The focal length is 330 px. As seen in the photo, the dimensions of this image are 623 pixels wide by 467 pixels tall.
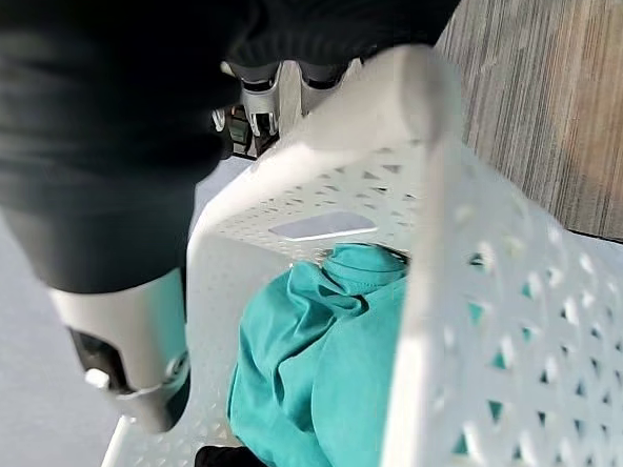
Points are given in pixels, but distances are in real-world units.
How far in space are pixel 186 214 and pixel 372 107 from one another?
0.04m

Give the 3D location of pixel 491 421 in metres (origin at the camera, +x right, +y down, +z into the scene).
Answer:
(0.037, 0.039, 0.070)

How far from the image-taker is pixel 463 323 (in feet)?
0.22

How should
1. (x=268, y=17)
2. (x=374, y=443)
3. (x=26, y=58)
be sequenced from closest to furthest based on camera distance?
(x=26, y=58)
(x=268, y=17)
(x=374, y=443)

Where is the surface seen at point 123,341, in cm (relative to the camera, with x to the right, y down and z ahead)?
(-3.8, 2.2, 6.5)

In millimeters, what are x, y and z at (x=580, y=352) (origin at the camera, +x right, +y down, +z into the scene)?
(72, 32, 92)

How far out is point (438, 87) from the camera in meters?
0.07

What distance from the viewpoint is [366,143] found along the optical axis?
77 mm

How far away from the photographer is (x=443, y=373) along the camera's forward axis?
0.06 meters

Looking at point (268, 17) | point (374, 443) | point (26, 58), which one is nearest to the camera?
point (26, 58)

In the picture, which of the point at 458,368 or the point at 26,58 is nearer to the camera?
the point at 26,58

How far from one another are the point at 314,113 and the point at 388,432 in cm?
7.9

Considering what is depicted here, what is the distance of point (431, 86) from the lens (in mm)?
69

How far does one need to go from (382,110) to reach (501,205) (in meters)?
0.03

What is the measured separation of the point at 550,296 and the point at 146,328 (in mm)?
97

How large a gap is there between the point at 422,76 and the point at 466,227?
0.03 metres

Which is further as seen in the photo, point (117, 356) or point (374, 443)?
point (374, 443)

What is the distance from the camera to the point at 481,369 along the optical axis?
0.228 feet

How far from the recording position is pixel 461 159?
2.71 inches

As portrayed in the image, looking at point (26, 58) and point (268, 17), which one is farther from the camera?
point (268, 17)

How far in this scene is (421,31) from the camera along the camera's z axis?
0.08m

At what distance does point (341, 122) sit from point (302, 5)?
0.084 ft

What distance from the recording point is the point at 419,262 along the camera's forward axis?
64 mm
